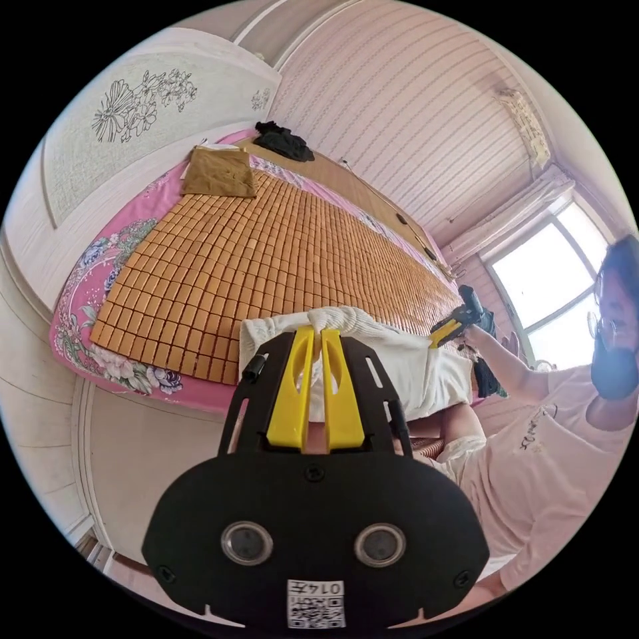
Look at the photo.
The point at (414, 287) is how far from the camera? About 37.0in.
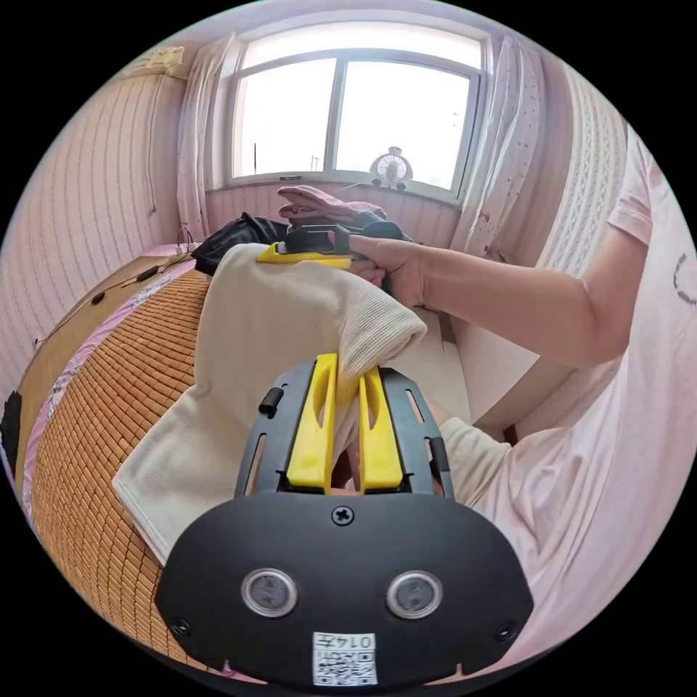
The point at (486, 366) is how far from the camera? About 40.9in.
